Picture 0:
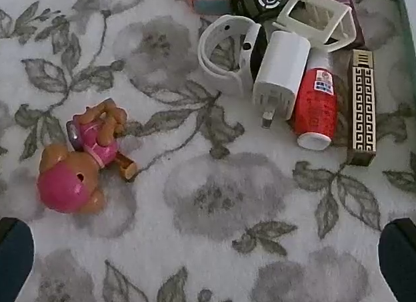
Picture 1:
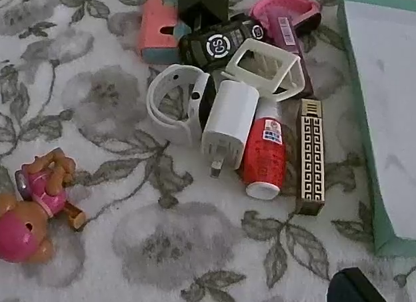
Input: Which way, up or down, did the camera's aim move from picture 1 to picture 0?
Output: Down.
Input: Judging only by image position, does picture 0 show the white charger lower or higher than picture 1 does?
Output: Higher.
